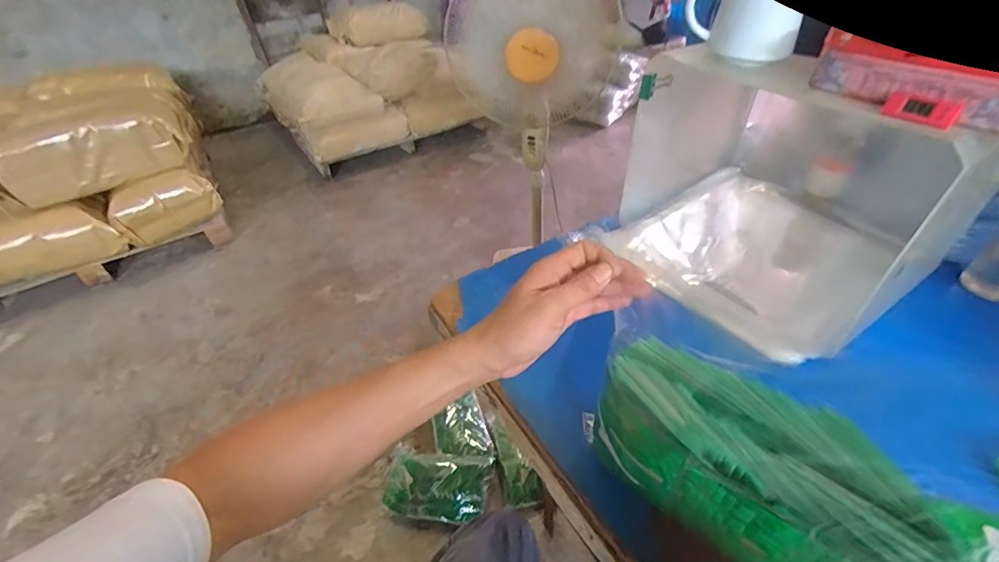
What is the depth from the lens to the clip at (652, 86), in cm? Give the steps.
Edge pixels: (641, 82), (672, 82)
True size parallel to the image plane ≈ 4.5 cm
Size in the image = 672 − 641 = 31 px
Focal length ≈ 460 px
Distance = focal length × true size ÷ size in the image = 460 × 4.5 ÷ 31 = 66.8 cm
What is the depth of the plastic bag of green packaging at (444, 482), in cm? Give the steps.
Edge pixels: (384, 481), (488, 495)
True size parallel to the image plane ≈ 27.7 cm
Size in the image = √((488 − 384)² + (495 − 481)²) = 105 px
Distance = focal length × true size ÷ size in the image = 460 × 27.7 ÷ 105 = 121.4 cm
